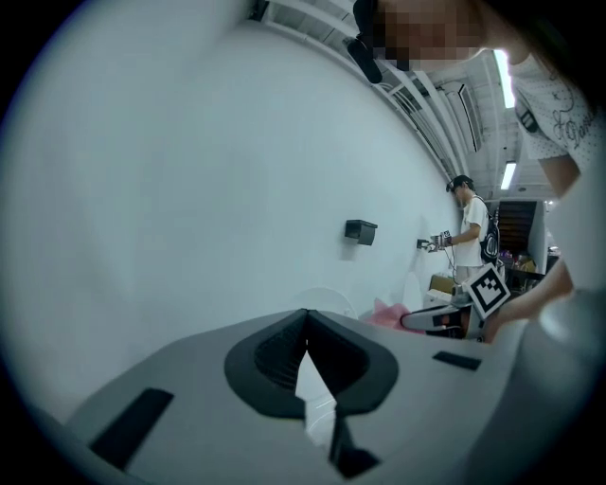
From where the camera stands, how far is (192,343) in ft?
0.179

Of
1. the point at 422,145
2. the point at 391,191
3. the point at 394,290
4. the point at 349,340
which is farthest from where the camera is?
the point at 422,145

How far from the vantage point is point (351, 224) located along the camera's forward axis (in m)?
0.800

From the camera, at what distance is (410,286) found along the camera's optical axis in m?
0.787

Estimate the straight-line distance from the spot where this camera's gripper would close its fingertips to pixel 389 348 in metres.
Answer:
0.065

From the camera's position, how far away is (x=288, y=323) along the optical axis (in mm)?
86

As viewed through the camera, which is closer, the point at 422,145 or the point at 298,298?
the point at 298,298

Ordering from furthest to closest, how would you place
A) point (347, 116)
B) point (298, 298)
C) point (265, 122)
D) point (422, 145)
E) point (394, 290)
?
1. point (422, 145)
2. point (394, 290)
3. point (347, 116)
4. point (265, 122)
5. point (298, 298)

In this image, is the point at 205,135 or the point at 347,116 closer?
the point at 205,135

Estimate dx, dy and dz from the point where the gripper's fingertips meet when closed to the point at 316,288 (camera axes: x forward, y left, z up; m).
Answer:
(0.290, -0.027, -0.082)

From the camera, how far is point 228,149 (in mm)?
515

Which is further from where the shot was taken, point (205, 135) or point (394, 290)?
point (394, 290)

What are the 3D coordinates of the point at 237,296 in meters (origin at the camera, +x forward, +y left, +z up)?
(0.587, 0.303, -0.245)

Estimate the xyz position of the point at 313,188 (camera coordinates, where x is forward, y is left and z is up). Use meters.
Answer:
(0.721, -0.048, 0.281)

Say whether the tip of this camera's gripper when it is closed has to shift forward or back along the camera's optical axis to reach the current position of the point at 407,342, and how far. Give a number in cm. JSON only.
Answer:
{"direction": "back", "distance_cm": 5.3}

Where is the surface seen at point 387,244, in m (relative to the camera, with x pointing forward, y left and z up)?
(1.064, -0.671, -0.026)

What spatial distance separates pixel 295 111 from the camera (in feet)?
2.057

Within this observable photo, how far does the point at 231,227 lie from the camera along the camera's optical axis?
1.847 ft

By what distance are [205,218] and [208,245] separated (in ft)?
0.372

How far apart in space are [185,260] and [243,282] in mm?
267

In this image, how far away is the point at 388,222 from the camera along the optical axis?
1.050m

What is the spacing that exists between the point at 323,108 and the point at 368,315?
1.516 metres

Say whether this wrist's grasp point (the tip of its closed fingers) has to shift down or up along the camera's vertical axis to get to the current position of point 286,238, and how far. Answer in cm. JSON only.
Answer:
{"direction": "up", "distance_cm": 6.9}

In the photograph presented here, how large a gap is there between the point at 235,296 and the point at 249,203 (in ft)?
1.386

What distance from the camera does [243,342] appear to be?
0.063 meters

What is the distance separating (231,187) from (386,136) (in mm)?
1340

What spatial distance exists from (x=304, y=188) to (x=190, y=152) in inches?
21.45
